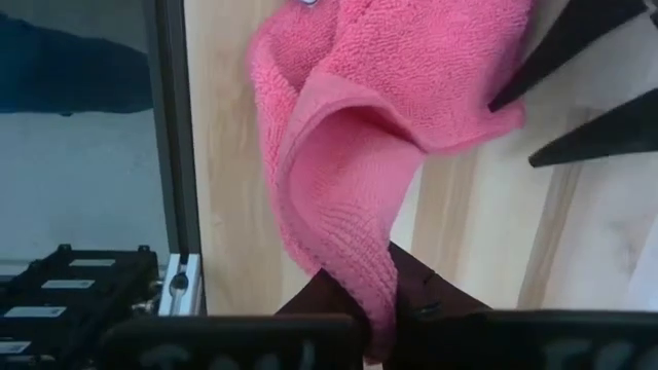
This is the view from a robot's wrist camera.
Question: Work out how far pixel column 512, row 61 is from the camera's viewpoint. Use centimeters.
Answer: 19.4 cm.

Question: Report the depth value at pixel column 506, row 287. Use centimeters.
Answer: 25.3 cm.

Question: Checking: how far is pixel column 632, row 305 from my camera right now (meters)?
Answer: 0.267 m.

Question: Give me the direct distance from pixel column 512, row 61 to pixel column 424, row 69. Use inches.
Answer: 2.2 in.

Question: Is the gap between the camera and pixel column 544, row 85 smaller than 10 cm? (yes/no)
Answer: No.

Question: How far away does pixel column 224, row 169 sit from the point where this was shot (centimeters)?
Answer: 20.7 cm.

